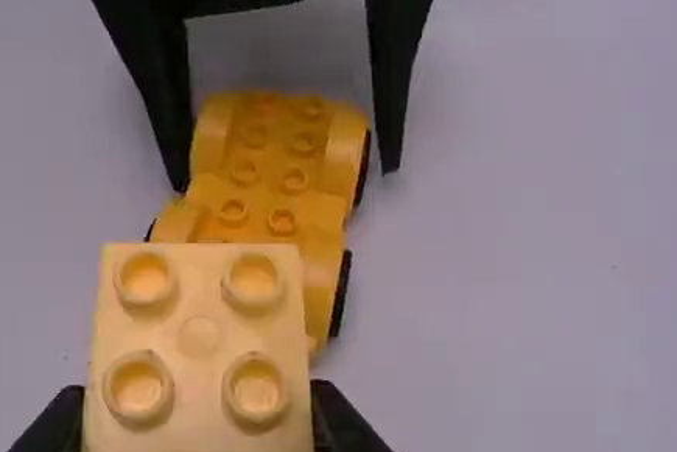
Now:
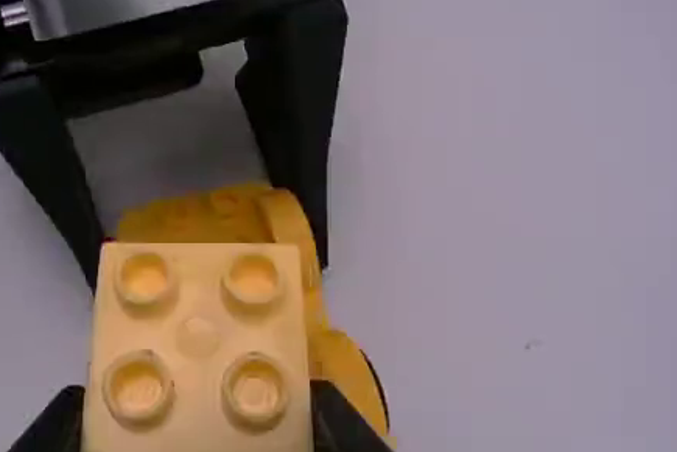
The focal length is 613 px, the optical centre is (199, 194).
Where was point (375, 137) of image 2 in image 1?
[447, 89]
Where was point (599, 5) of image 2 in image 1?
out of view
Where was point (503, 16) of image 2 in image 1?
out of view
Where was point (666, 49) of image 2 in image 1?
out of view
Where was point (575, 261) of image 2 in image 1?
[655, 191]
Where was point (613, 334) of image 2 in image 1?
out of view
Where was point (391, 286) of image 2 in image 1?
[472, 219]
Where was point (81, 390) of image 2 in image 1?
on the gripper
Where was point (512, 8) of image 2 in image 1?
out of view
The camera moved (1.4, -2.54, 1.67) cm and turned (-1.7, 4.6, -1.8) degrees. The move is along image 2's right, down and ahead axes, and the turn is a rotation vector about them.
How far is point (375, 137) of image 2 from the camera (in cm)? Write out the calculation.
Same point in image 1: (447, 89)
Lens distortion: small
With the camera's turn undone = (447, 89) rotated by (1.7, -4.6, 1.8) degrees = (396, 80)
Disparity in y = 80 - 137 = -57 px
Pixels from centre = 80 - 194 = -114 px
Depth = (focal length * move down - pixels from centre * move ahead) / disparity = (613 * (-2.54) - (-114) * 1.67) / (-57) = (-1557.02 - (-190.38)) / (-57) = -1366.64 / (-57) = 24.0 cm
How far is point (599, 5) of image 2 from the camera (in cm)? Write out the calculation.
Same point in image 1: out of view, so can't triangulate
Depth ≈ 27.6 cm
